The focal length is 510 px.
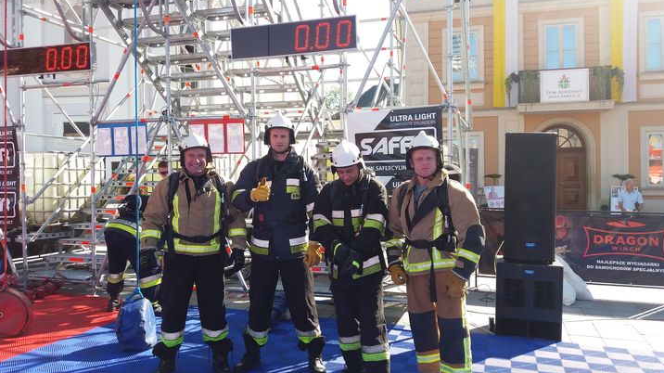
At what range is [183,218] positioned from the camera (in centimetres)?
425

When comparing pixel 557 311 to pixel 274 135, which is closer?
pixel 274 135

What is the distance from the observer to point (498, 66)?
17079 mm

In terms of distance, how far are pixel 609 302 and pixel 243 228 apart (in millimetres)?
5192

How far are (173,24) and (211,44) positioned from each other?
114cm

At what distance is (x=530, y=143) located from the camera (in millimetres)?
5298

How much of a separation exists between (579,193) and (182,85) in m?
13.1

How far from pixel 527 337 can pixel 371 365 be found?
7.54 ft

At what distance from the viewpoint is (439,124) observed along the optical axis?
6.29 metres

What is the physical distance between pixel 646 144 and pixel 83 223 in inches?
636

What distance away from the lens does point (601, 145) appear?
54.0 ft

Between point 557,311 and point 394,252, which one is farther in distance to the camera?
point 557,311

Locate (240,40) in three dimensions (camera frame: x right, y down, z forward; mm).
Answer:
(-1216, -1944, 6730)

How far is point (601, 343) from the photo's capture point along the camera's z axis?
5163 mm

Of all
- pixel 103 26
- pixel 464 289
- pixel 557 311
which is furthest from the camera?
pixel 103 26

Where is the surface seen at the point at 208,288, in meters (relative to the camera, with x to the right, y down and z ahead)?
(-1.05, 0.86, 4.29)

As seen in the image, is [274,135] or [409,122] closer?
[274,135]

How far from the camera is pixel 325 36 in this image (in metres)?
6.32

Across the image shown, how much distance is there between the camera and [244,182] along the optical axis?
438 cm

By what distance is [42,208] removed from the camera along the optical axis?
8.58 metres

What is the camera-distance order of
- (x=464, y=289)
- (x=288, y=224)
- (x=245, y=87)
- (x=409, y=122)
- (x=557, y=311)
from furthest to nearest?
(x=245, y=87) → (x=409, y=122) → (x=557, y=311) → (x=288, y=224) → (x=464, y=289)

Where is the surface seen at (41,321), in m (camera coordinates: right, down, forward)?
(-3.38, 1.57, 5.86)

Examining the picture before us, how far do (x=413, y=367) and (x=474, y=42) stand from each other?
14.9m
